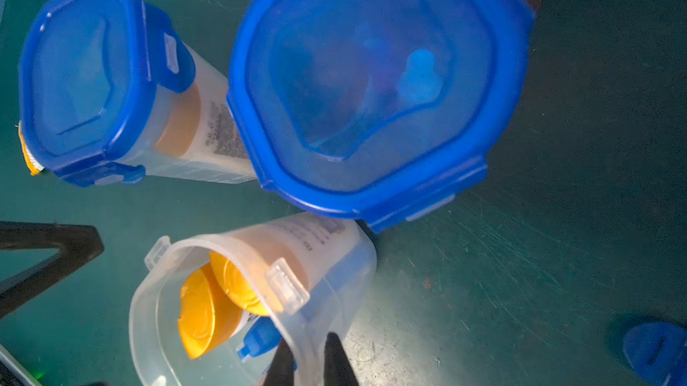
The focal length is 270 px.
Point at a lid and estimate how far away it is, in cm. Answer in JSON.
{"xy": [377, 70], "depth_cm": 8.4}
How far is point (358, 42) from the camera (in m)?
0.087
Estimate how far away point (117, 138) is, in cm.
11.5
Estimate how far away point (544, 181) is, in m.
0.185
